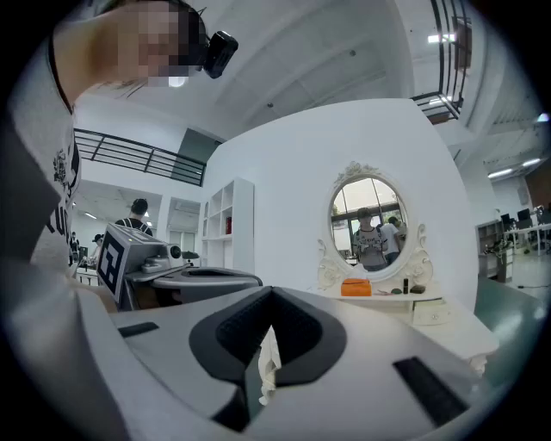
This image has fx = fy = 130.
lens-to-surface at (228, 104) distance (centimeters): 311
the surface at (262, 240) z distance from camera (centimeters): 121
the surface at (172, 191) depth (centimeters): 257
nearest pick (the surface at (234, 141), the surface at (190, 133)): surface at (234, 141)
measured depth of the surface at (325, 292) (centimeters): 69
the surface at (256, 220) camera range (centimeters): 132
